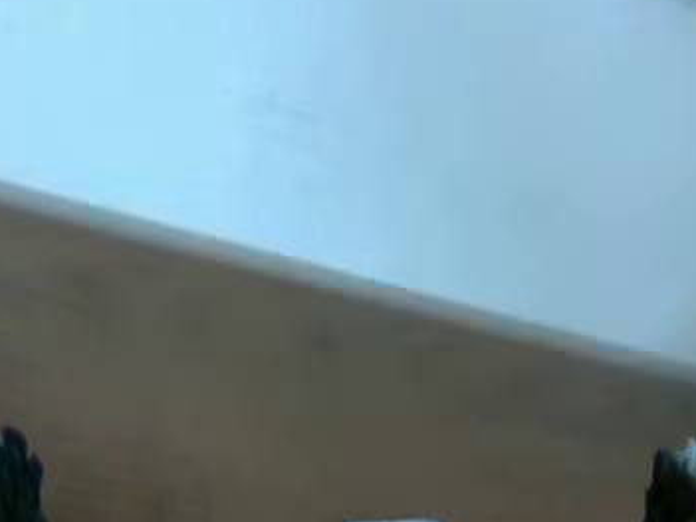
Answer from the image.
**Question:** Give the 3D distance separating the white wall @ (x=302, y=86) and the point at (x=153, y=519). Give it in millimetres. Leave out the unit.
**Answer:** 350

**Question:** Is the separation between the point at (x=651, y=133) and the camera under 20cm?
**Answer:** no

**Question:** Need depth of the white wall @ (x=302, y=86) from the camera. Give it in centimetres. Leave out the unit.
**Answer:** 54.2

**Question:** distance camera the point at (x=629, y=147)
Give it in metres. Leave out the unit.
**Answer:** 0.610

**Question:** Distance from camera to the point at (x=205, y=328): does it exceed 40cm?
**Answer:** yes

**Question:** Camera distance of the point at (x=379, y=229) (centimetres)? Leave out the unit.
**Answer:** 62.6

